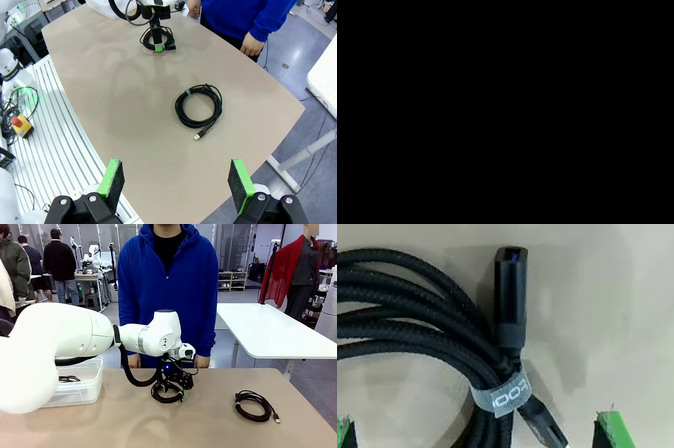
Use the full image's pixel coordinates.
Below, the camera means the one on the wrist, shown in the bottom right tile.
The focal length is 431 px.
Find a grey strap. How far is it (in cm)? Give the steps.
Location: (501, 395)
Edge pixels: (478, 405), (530, 387)
Span in the image = sqrt((530 - 478)^2 + (405 - 387)^2) = 55 px
True span ≈ 1.9 cm
Depth = focal length * true span / span in the image = 431 * 1.9 / 55 = 14.9 cm
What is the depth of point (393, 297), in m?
0.131
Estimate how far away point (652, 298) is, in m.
0.157
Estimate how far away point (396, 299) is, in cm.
13.1
